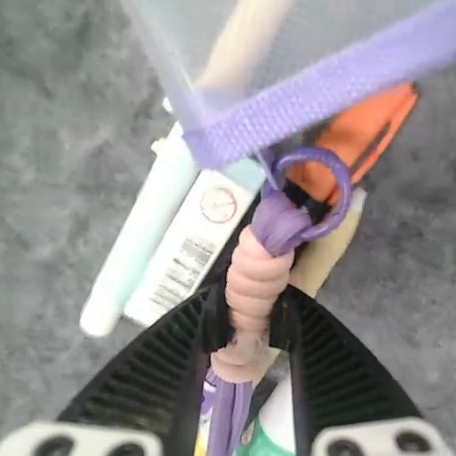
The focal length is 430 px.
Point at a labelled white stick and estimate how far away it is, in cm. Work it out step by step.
Location: (199, 251)
Edge pixels: (170, 226), (218, 257)
Size in pixels = √((218 − 170)² + (257 − 226)²) = 57 px
Actual size ≈ 1.6 cm
Distance = focal length × actual size / size in pixels = 430 × 1.6 / 57 = 12.1 cm
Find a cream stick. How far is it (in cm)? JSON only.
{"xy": [243, 39], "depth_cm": 12.0}
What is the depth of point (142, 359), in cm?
9.5
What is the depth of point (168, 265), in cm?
12.7
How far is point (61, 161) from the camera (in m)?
0.132
